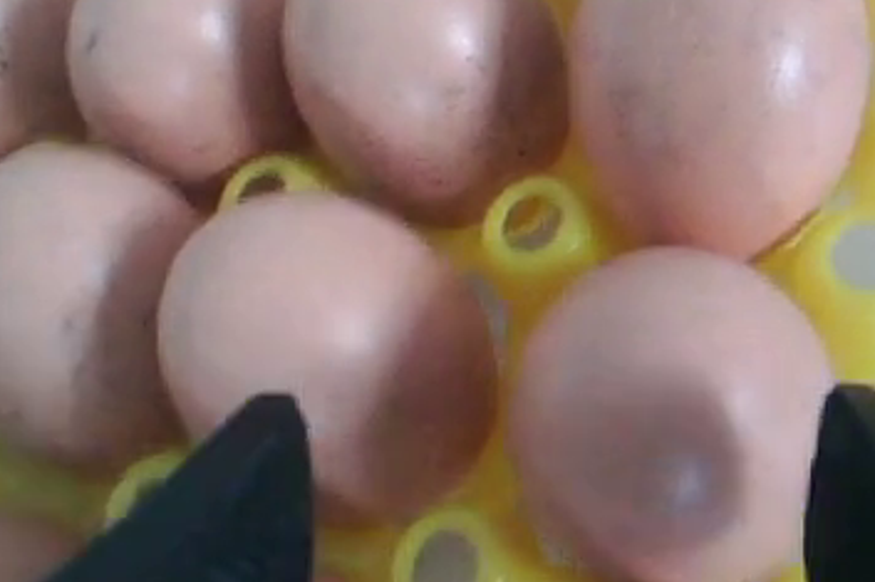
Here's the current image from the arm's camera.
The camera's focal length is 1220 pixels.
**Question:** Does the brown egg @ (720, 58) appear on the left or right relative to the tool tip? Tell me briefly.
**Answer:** Right, as far as I can tell.

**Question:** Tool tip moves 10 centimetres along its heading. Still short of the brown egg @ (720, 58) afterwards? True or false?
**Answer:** False.

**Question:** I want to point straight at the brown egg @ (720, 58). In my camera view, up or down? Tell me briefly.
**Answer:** Should be up.

